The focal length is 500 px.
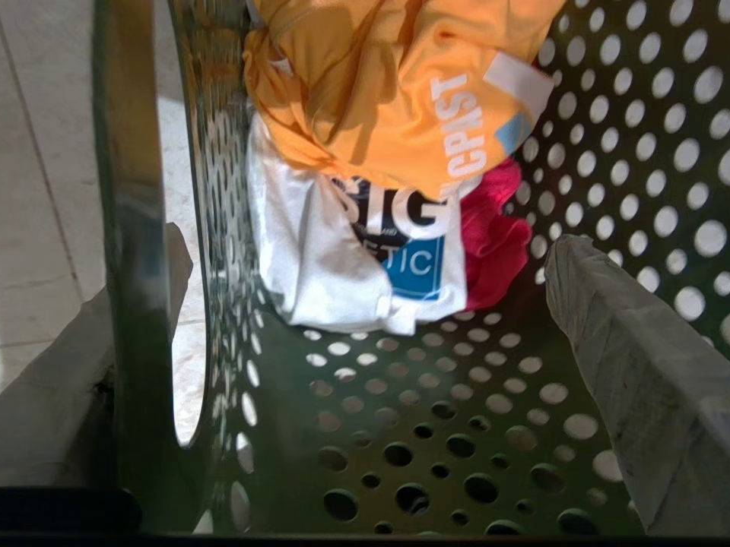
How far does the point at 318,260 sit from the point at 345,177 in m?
0.062

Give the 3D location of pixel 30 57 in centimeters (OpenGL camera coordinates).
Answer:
(-25.7, 16.6, -35.9)

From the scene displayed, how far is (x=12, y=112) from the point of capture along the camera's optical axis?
0.367 metres

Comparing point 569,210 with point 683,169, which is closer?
point 683,169

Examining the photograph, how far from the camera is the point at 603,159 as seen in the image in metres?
0.314

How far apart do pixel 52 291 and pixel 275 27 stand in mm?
314

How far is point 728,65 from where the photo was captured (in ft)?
0.779

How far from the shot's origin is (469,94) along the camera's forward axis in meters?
0.289

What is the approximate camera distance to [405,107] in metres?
0.277

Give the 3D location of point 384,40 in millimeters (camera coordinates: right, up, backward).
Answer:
(10, 127, -272)

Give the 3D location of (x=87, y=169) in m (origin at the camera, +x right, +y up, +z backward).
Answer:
(-0.233, 0.087, -0.396)

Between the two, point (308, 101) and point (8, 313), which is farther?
point (8, 313)

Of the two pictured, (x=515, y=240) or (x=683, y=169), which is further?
(x=515, y=240)

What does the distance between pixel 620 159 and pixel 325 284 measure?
0.623ft

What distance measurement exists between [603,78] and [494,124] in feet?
0.249

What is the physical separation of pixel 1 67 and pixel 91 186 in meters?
0.106

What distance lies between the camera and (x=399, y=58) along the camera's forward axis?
0.271 meters

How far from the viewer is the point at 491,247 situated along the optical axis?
382 millimetres

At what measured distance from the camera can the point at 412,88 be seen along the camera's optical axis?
10.97 inches

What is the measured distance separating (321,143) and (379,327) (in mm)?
131

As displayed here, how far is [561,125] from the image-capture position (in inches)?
13.76
